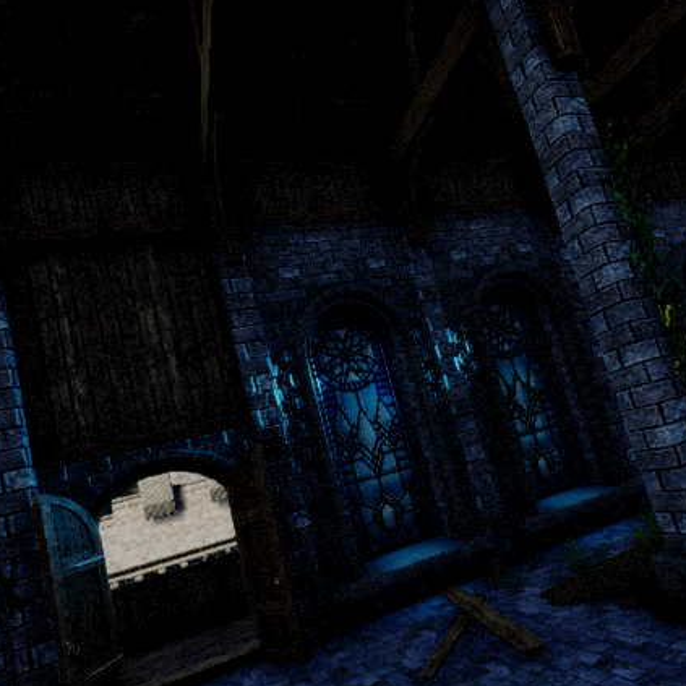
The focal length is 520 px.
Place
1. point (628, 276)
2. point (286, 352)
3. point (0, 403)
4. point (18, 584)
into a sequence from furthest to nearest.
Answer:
point (286, 352)
point (0, 403)
point (18, 584)
point (628, 276)

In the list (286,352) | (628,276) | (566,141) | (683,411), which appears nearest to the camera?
(683,411)

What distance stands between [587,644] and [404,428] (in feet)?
14.2

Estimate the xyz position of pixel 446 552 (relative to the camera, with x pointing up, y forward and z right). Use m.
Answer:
(-2.95, 6.98, 1.48)

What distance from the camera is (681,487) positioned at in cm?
425

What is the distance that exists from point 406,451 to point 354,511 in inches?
49.3

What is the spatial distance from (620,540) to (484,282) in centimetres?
455

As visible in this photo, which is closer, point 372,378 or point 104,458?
point 104,458

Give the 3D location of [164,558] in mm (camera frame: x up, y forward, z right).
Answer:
(-10277, 24813, -8307)

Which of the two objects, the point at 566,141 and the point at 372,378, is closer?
the point at 566,141

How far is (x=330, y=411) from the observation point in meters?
7.98

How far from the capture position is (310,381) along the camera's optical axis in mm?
7333

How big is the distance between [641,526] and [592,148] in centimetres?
584

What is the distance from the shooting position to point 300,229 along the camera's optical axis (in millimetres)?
8336

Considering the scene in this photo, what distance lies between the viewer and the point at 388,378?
27.5 feet

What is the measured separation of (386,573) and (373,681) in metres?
1.89

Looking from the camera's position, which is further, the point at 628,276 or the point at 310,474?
the point at 310,474

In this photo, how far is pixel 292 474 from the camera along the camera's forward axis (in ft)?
23.2

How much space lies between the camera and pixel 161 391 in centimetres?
713

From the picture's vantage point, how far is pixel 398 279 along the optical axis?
853 centimetres

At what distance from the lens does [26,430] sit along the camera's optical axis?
6578 millimetres

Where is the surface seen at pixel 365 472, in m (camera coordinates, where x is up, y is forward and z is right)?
(-2.00, 7.82, 0.38)

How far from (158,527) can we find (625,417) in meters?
24.8
